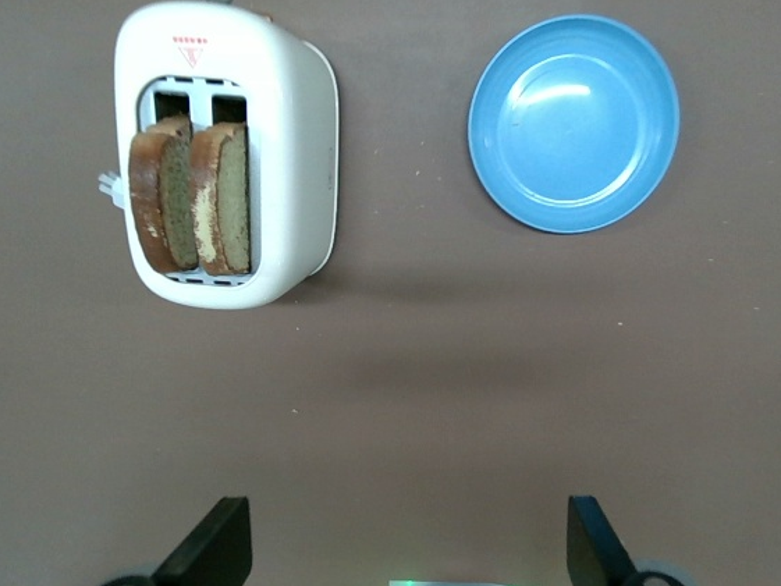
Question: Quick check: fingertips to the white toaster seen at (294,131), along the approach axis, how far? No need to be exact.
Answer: 25cm

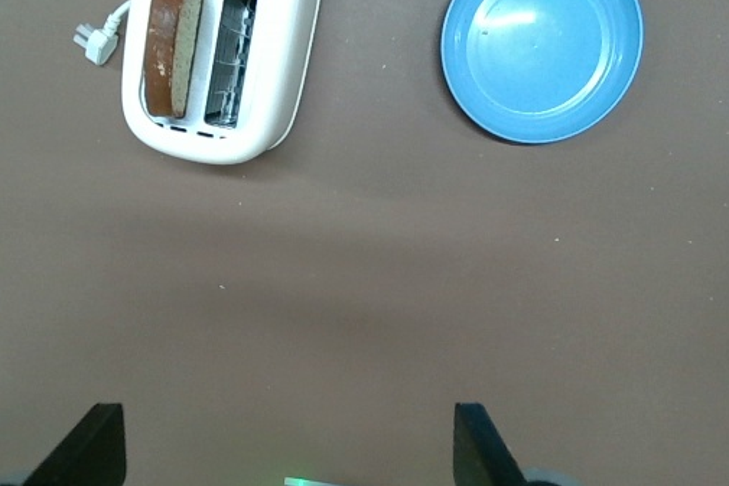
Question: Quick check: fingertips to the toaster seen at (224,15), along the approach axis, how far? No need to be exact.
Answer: 29cm

